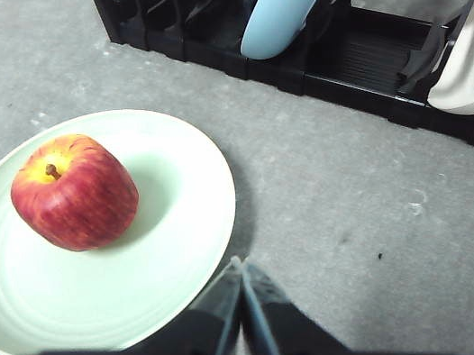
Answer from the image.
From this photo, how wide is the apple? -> Around 74mm across.
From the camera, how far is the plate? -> The depth is 280mm.
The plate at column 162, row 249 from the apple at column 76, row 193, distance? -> Around 73mm, point to point.
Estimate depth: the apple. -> Roughly 233mm from the viewpoint.
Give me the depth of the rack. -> Maybe 364mm.
